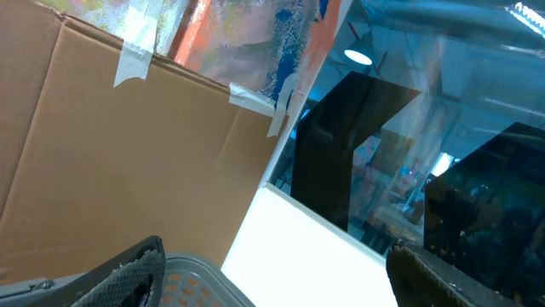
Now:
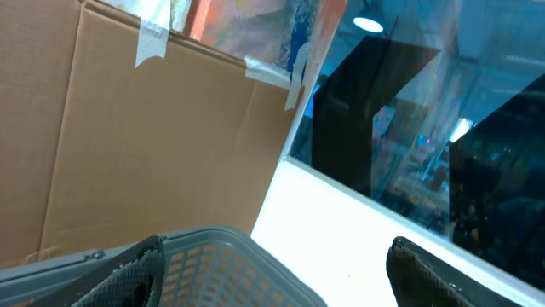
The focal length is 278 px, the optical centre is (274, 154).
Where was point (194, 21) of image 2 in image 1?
[180, 46]
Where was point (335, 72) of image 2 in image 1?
[321, 102]
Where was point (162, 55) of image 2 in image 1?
[143, 76]
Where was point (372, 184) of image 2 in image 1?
[350, 216]
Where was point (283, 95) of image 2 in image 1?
[266, 122]
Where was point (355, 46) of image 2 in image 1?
[341, 79]
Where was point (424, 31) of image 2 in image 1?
[410, 68]
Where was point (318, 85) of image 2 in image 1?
[304, 114]
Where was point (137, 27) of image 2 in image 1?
[119, 48]
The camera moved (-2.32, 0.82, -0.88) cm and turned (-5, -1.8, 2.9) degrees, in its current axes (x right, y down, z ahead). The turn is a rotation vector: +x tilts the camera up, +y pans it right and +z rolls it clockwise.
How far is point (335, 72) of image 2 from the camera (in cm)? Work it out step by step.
Match in image 1: (321, 102)
Lens distortion: small
With the camera's turn undone = (321, 102) rotated by (5, 1.8, -2.9) degrees = (328, 73)
Disparity in x = 328 − 335 = -7 px, too small to triangulate
Estimated depth ≈ 82.8 cm
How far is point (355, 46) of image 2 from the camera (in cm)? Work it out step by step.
Match in image 1: (341, 79)
Lens distortion: small
With the camera's turn undone = (341, 79) rotated by (5, 1.8, -2.9) degrees = (348, 48)
Disparity in x = 348 − 355 = -7 px, too small to triangulate
Estimated depth ≈ 79.4 cm
